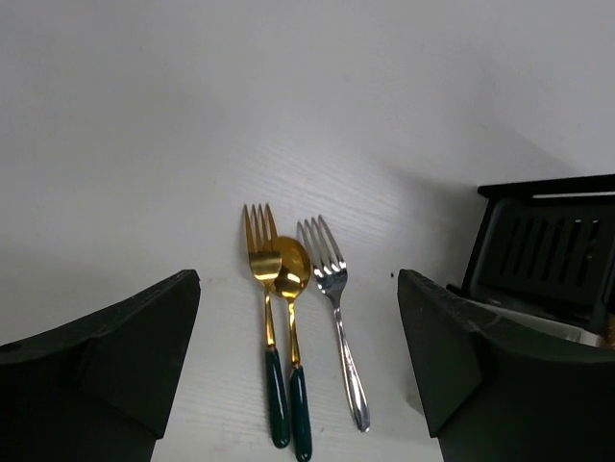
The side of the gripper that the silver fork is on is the right.
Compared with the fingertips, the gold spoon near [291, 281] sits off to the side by 8 millimeters left.
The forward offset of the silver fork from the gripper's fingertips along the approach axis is 91 millimeters.
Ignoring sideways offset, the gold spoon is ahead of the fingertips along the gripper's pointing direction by 72 millimeters.
